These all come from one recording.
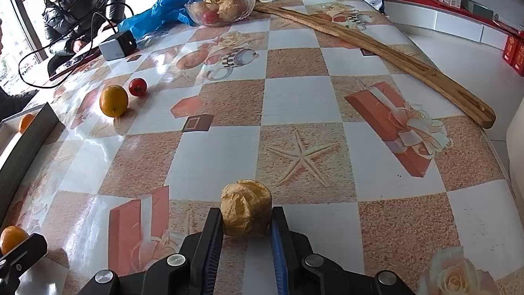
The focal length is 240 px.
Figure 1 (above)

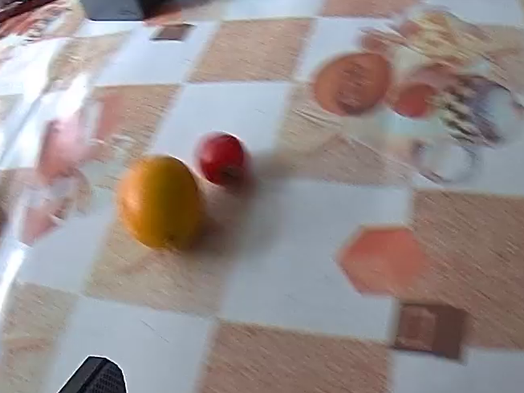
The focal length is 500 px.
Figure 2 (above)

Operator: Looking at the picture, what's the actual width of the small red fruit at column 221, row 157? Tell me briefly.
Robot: 2 centimeters
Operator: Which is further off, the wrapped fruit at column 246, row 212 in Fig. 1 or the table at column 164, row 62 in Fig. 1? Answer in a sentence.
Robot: I think the table.
